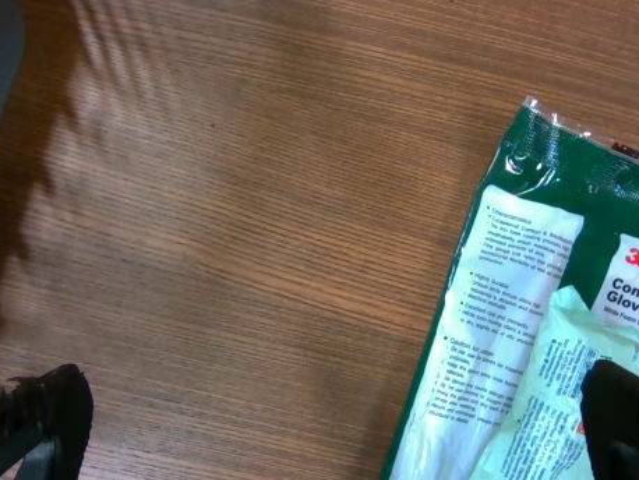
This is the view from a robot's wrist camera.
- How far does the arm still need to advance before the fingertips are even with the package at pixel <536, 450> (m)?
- Around 0.075 m to go.
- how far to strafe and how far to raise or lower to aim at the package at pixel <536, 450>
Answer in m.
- The offset is 0.091 m right and 0.115 m down.
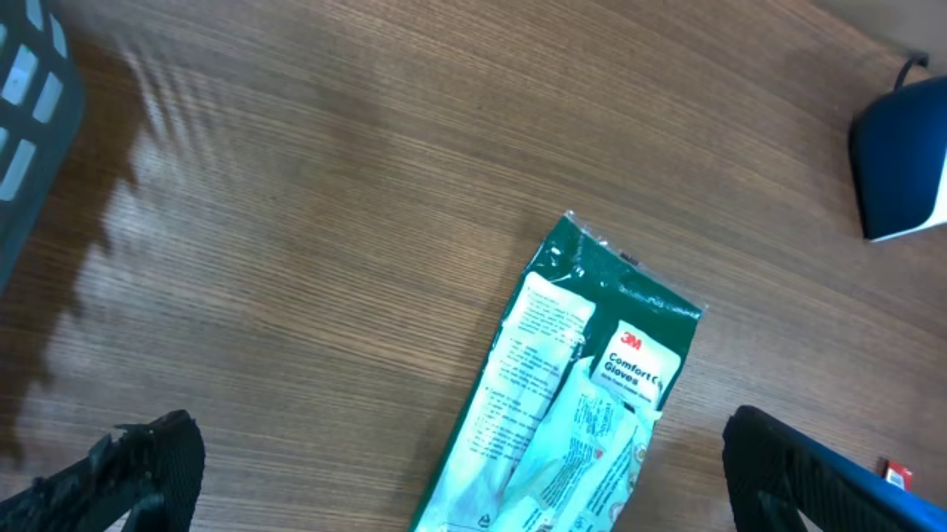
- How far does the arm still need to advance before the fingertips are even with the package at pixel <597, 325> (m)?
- Around 0.194 m to go.
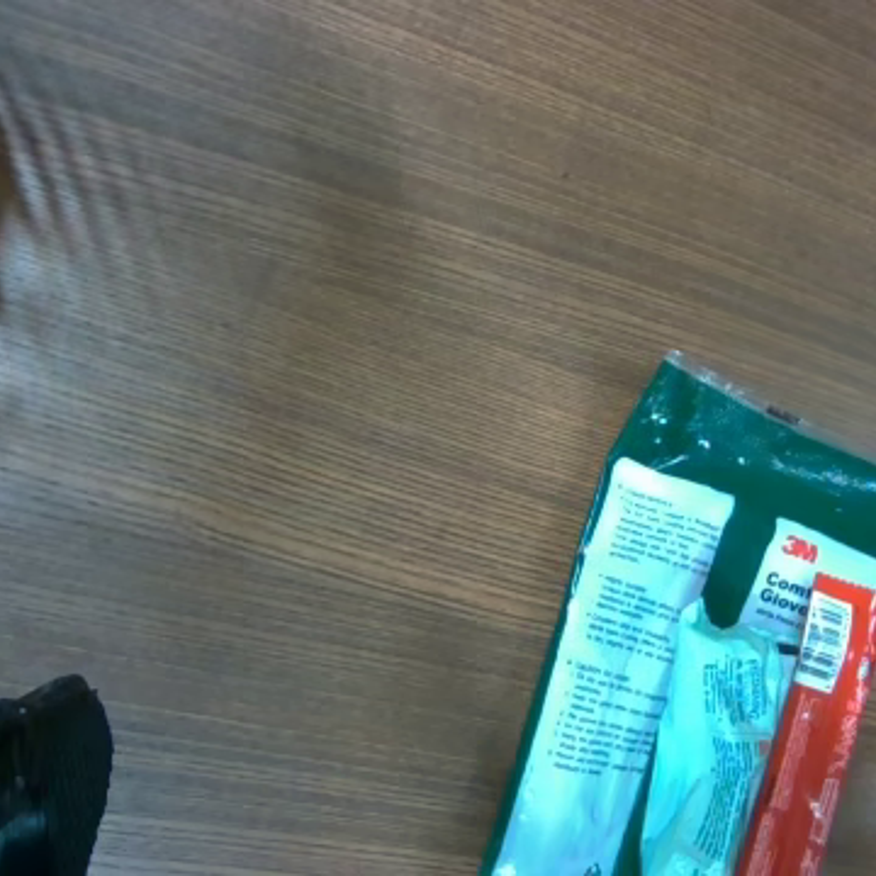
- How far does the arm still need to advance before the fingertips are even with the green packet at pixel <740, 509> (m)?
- Around 0.198 m to go.
